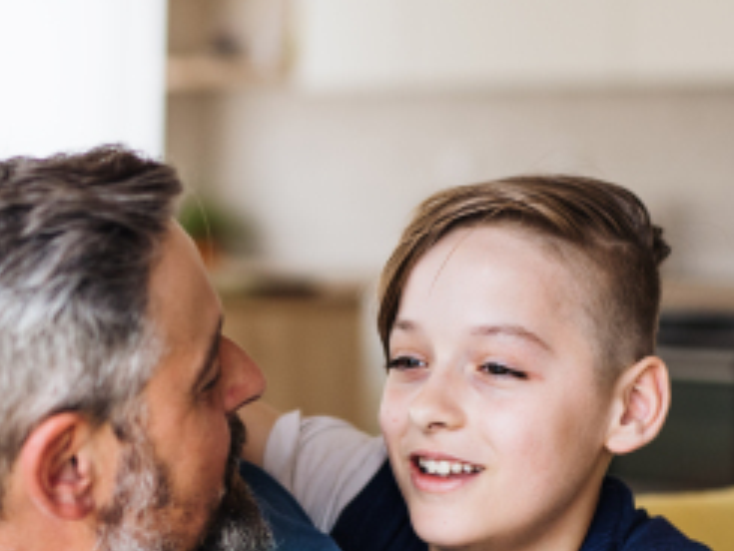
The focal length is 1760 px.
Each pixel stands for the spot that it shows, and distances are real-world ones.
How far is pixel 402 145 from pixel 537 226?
6499mm

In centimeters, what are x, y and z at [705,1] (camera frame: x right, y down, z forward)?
(126, -102, 672)

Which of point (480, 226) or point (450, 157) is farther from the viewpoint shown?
point (450, 157)

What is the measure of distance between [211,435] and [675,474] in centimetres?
512

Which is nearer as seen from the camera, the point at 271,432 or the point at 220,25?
the point at 271,432

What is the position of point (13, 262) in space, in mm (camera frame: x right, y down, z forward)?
(-222, -9, 1099)

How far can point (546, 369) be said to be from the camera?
135cm

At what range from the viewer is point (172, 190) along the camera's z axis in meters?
1.16

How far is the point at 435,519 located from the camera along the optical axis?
1.34m

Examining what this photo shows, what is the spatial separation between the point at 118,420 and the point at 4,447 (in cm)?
8

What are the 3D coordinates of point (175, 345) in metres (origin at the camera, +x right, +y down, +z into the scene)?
(-0.13, 0.05, 1.15)

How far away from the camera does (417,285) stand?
4.63 ft

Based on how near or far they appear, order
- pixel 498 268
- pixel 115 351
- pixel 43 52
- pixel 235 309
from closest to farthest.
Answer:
pixel 115 351
pixel 498 268
pixel 235 309
pixel 43 52

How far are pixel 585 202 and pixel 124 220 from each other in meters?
0.43

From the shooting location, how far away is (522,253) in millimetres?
1368

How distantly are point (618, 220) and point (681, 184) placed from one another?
594cm

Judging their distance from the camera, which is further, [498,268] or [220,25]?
[220,25]

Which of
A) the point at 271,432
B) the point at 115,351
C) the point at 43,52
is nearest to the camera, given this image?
the point at 115,351

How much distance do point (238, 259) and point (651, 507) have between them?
6.28 m

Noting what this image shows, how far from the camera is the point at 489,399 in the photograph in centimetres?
134

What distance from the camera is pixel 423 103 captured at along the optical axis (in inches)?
307

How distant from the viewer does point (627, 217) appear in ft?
4.69

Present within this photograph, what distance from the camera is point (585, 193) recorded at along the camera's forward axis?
1408 millimetres
